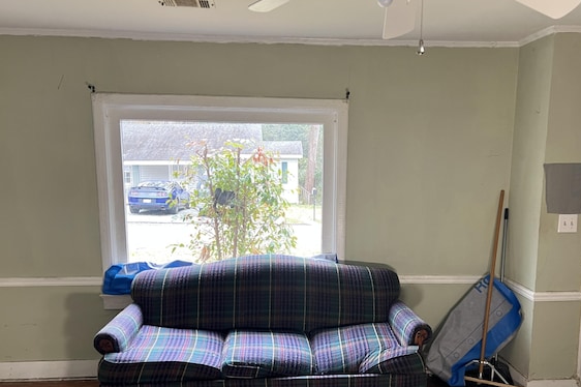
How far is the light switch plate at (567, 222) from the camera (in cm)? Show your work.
Opposite edges: (557, 223), (577, 223)
Actual size ≈ 12.4 cm
Size in pixels = 577 - 557 = 20 px
Focal length ≈ 470 px
Distance = focal length * actual size / size in pixels = 470 * 12.4 / 20 = 291.4 cm
